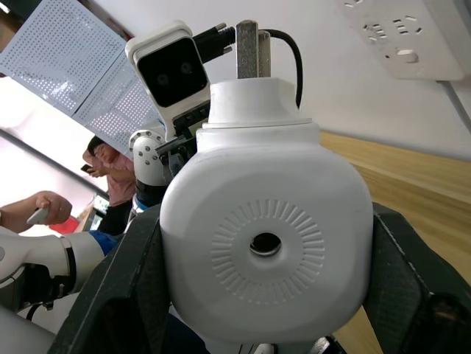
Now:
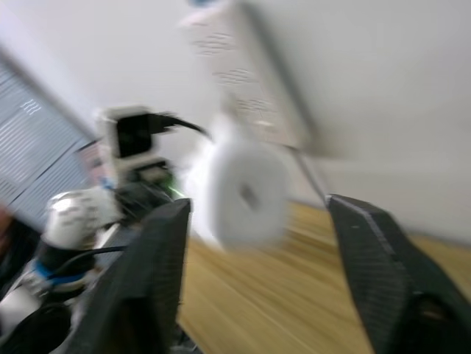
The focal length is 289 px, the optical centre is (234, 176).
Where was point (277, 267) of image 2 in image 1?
hidden
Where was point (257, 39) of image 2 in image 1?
out of view
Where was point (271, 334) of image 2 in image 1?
hidden
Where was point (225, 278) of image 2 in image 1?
hidden
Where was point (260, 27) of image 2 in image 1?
out of view
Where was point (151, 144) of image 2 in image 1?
moved
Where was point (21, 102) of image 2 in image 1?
hidden
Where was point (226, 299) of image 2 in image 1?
hidden
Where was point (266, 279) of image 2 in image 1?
hidden
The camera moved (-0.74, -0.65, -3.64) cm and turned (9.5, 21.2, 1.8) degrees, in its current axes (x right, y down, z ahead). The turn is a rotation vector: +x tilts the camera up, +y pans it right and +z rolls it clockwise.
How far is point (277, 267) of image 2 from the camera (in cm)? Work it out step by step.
In image 1: hidden, so can't triangulate
Depth ~ 47.2 cm
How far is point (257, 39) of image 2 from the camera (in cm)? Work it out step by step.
In image 1: out of view, so can't triangulate
Depth ~ 28.7 cm
